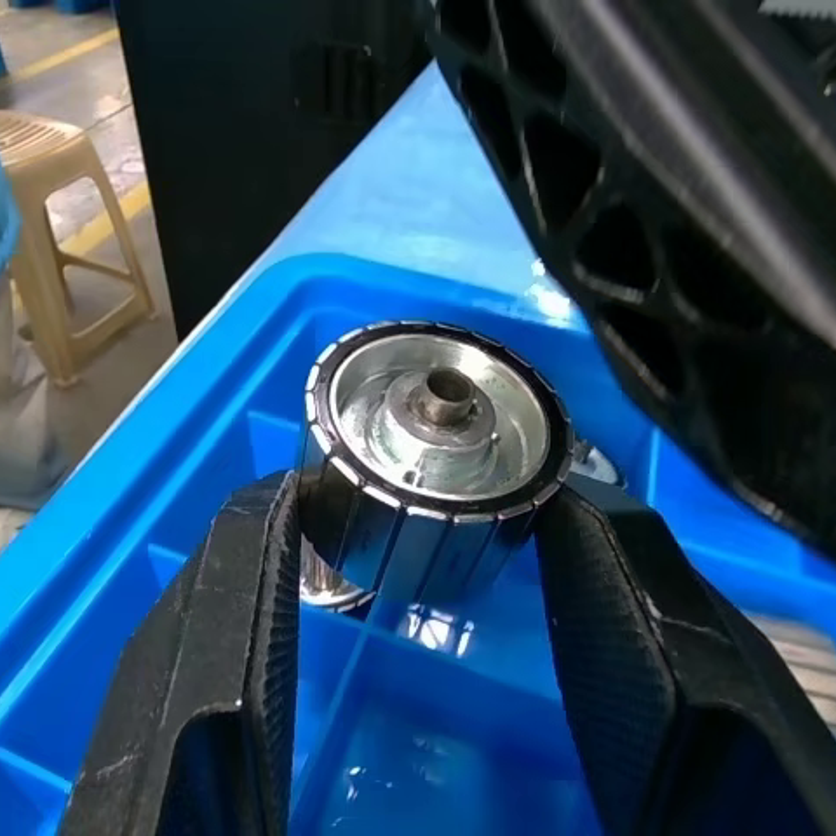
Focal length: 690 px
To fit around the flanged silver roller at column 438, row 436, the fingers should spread 0.033 m.
